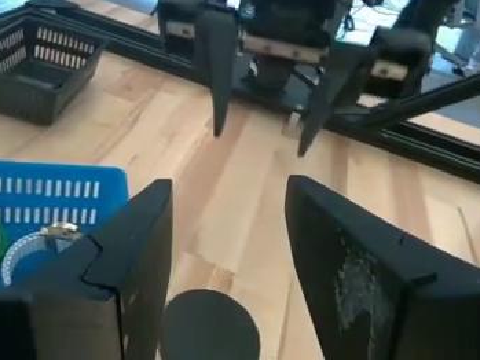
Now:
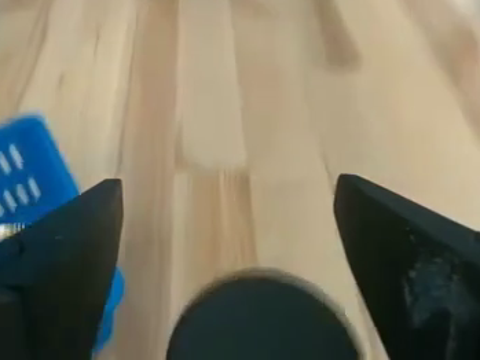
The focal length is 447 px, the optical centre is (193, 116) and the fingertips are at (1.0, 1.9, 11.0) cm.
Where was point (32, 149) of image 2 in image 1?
[108, 190]
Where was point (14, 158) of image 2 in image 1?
[94, 191]
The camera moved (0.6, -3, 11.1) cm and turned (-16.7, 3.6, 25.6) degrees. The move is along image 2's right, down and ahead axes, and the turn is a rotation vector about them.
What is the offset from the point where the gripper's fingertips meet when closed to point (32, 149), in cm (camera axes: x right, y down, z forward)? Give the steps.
In image 1: (108, 190)
Lens distortion: small
With the camera's turn undone = (108, 190) rotated by (16.7, -3.6, -25.6) degrees = (93, 99)
Disparity in x = 93 − 32 = 61 px
Pixels from centre = 93 − 193 = -100 px
Depth = (focal length × move right − pixels from centre × move ahead) / disparity = (447 × 0.6 − (-100) × 11.1) / 61 = (268.2 − (-1110)) / 61 = 1378.2 / 61 = 22.6 cm
Right of the camera = (x − centre x) × depth / focal length = (32 − 193) × 22.6 / 447 = -8.1 cm
Down from the camera = (y − centre y) × depth / focal length = (149 − 116) × 22.6 / 447 = 1.7 cm
From the fingertips = (right, down, depth) − fingertips = (-8.1, 1.7, 22.6) − (1.0, 1.9, 11.0) = (-9.1, -0.2, 11.6) cm
Between the fingers? no
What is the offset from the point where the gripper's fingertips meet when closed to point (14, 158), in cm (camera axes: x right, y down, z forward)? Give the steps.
In image 1: (94, 191)
Lens distortion: small
With the camera's turn undone = (94, 191) rotated by (16.7, -3.6, -25.6) degrees = (81, 106)
Disparity in x = 81 − 14 = 67 px
Pixels from centre = 81 − 193 = -112 px
Depth = (focal length × move right − pixels from centre × move ahead) / disparity = (447 × 0.6 − (-112) × 11.1) / 67 = (268.2 − (-1243.2)) / 67 = 1511.4 / 67 = 22.6 cm
Right of the camera = (x − centre x) × depth / focal length = (14 − 193) × 22.6 / 447 = -9.1 cm
Down from the camera = (y − centre y) × depth / focal length = (158 − 116) × 22.6 / 447 = 2.1 cm
From the fingertips = (right, down, depth) − fingertips = (-9.1, 2.1, 22.6) − (1.0, 1.9, 11.0) = (-10.1, 0.2, 11.6) cm
Between the fingers? no
